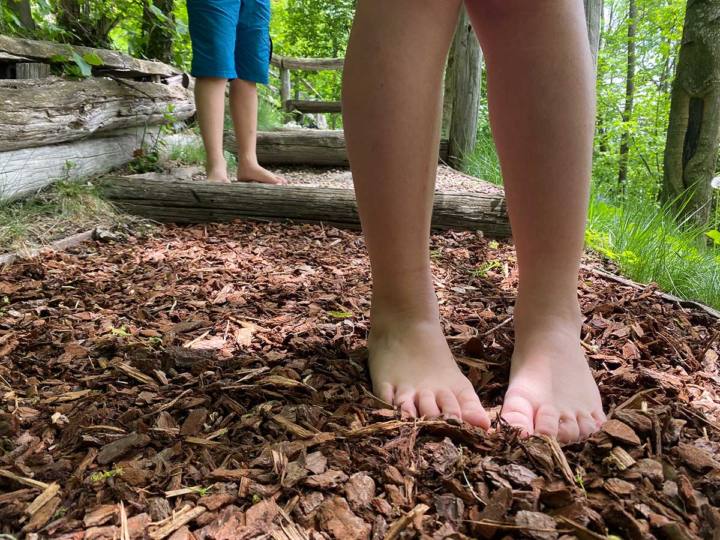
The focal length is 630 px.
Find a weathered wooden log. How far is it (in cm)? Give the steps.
Pixel: (287, 205)
Opposite edges: (105, 194), (505, 213)
Size in pixels = sqrt((505 - 105)**2 + (213 - 194)**2) = 400 px
Physical size ~ 135.0 cm
Distance from the camera = focal length * physical size / size in pixels = 630 * 135.0 / 400 = 212.6 cm
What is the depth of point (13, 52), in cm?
206.3
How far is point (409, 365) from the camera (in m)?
1.154
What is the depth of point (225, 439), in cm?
106.4
